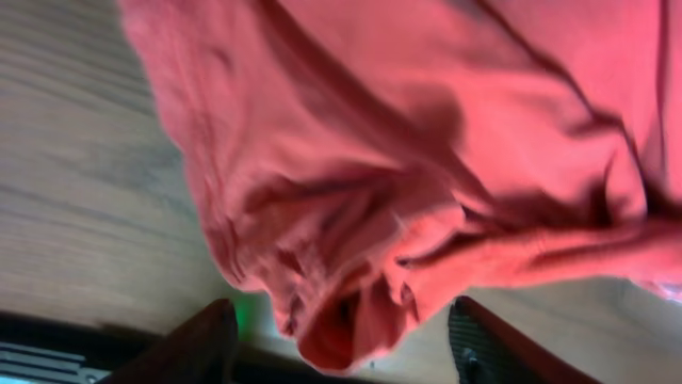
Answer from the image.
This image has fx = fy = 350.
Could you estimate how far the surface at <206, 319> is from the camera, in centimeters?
7.9cm
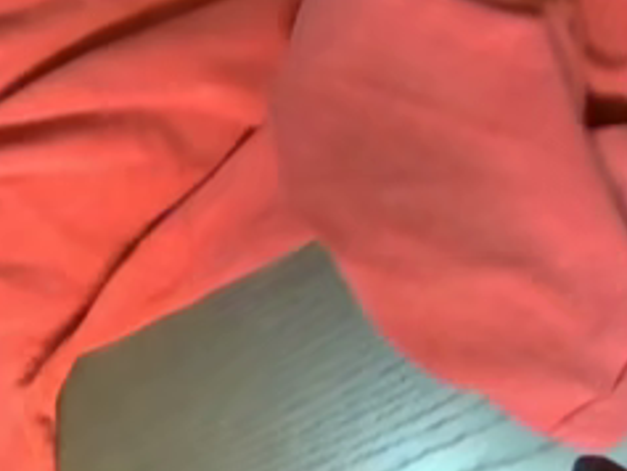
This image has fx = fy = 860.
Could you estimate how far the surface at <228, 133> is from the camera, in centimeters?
35.2cm
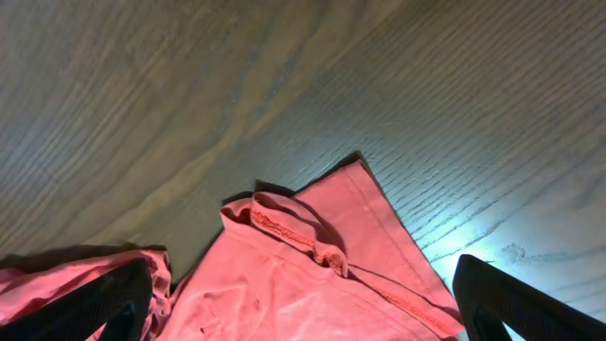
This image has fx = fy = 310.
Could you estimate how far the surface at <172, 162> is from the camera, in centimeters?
24.6cm
